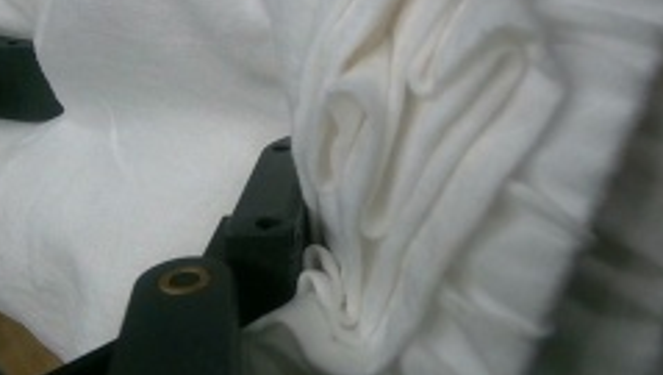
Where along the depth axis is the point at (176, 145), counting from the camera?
13.9 cm.
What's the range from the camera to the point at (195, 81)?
12.8 cm.
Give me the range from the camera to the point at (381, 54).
6.8 cm.
